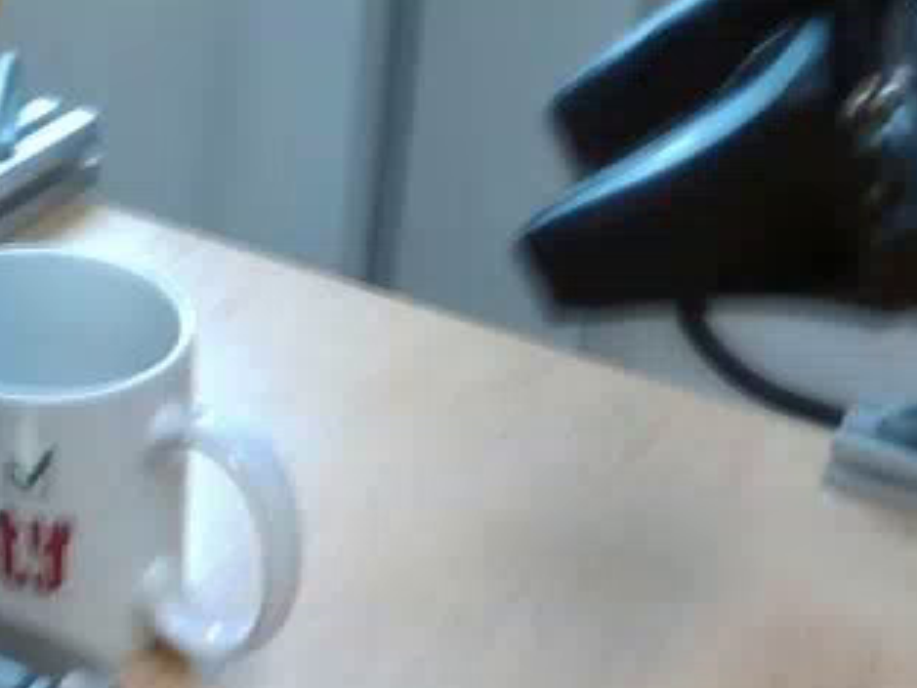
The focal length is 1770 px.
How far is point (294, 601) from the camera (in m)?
0.534
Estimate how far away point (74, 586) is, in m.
0.477
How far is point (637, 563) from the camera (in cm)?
56.4
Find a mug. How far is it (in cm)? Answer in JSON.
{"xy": [51, 423], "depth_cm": 44.3}
